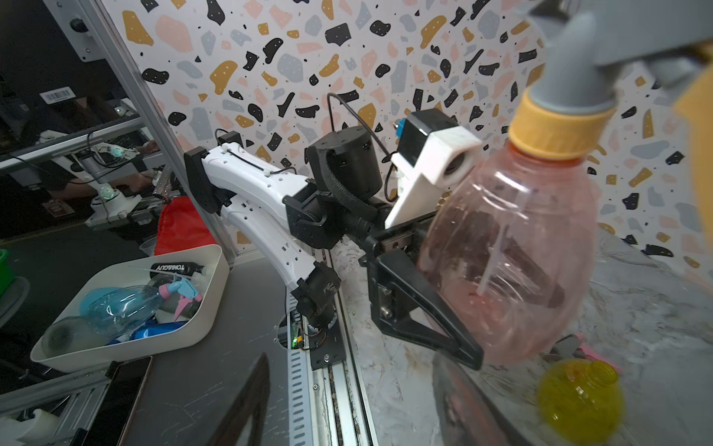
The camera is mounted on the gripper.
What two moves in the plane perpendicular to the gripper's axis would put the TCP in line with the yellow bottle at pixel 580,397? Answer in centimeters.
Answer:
right 30, then down 25
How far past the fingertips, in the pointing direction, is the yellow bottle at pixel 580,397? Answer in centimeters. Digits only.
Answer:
14
